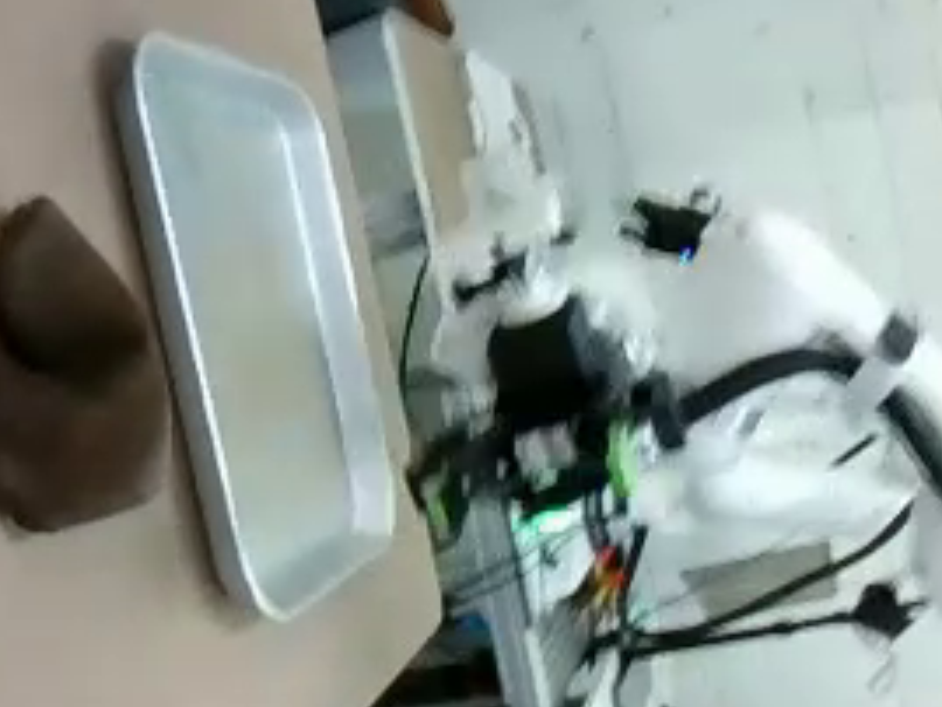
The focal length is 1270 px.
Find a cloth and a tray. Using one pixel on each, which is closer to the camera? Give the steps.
Cloth: pixel (50, 369), depth ≈ 56.1 cm
Tray: pixel (264, 327), depth ≈ 85.8 cm
Comparison: 56.1 < 85.8
Answer: cloth
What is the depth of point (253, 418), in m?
0.81
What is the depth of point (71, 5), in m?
0.69
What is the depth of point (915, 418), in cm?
73.5
